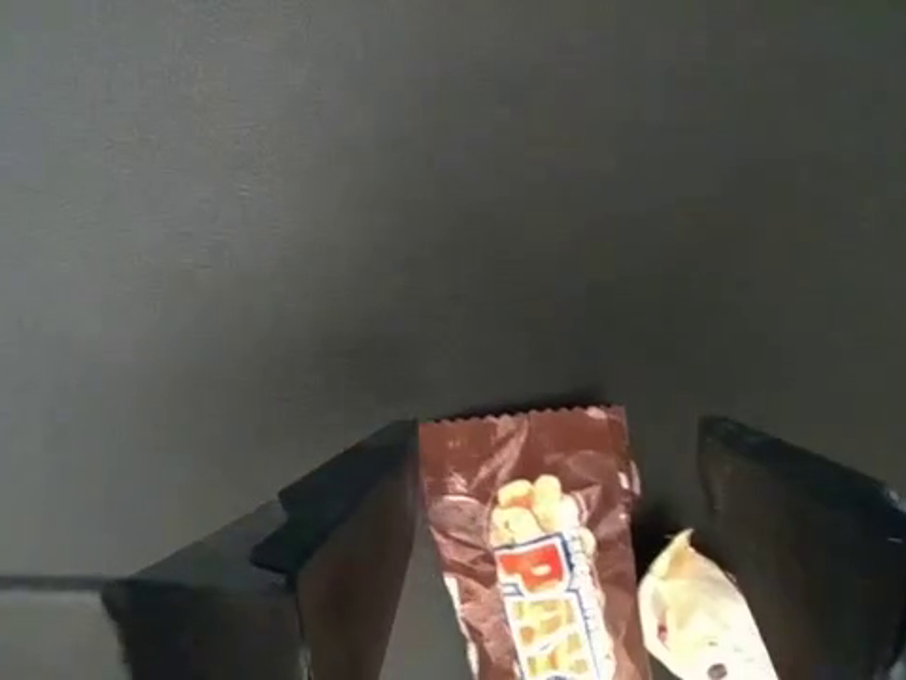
(1) If the picture were mirrored horizontally, on which side of the brown Payday bar at <529, 539> would the cream bar at <699, 614> show up, left or right?
Solution: left
(2) Looking at a see-through print of this image from the printed side, is the cream bar at <699, 614> to the right or left of the brown Payday bar at <529, 539>?
Solution: right
